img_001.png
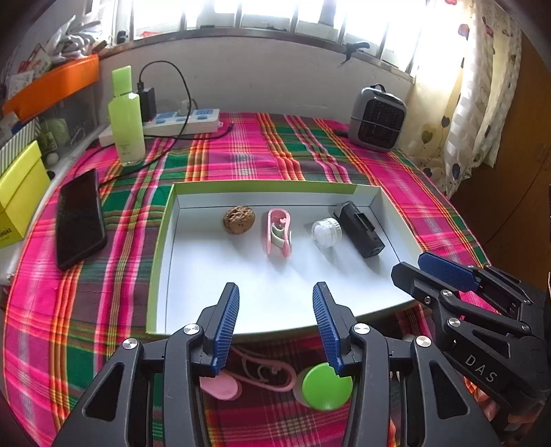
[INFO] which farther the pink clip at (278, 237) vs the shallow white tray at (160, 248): pink clip
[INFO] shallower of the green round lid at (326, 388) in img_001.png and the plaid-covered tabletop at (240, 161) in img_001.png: green round lid
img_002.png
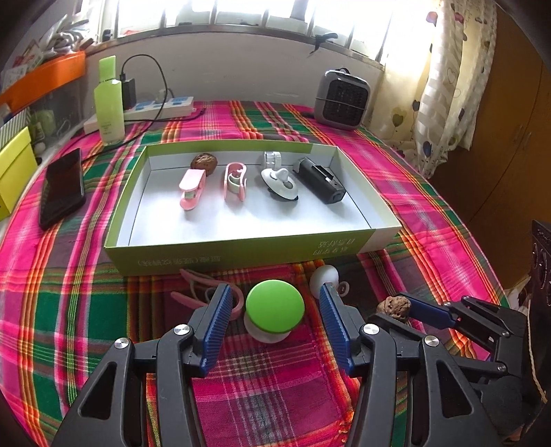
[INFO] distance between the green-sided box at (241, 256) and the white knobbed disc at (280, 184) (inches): 3.5
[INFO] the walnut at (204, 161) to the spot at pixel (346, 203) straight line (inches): 6.4
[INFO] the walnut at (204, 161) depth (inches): 8.1
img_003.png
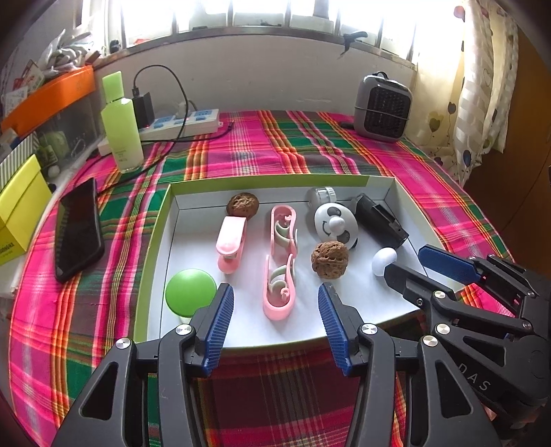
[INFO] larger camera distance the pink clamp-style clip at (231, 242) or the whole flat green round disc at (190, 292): pink clamp-style clip
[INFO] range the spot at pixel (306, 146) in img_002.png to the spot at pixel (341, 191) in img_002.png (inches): 3.0
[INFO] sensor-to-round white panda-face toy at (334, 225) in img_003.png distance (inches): 6.7
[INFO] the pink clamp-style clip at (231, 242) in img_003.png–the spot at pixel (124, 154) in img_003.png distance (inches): 9.1
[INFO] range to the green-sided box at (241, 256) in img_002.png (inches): 5.6
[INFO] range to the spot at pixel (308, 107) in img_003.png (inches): 20.9
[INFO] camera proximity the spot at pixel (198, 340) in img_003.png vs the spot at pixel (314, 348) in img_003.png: spot at pixel (198, 340) in img_003.png
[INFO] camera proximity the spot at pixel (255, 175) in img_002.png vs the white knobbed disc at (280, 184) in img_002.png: white knobbed disc at (280, 184) in img_002.png
